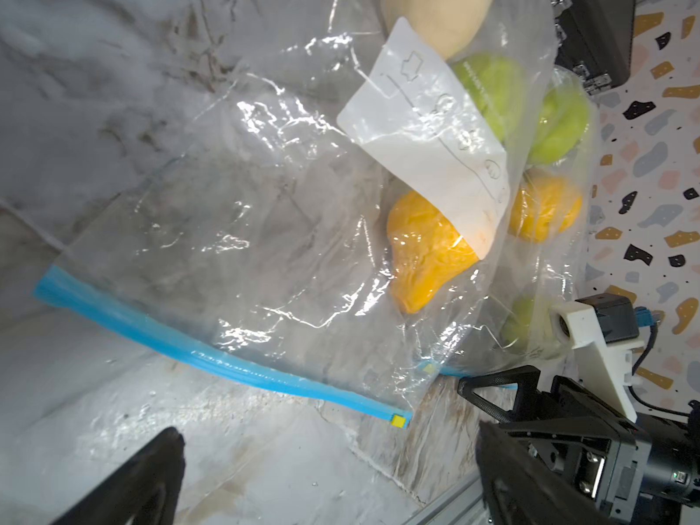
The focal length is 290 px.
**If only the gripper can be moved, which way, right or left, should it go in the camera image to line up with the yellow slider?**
right

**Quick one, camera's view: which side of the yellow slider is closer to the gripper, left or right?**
left

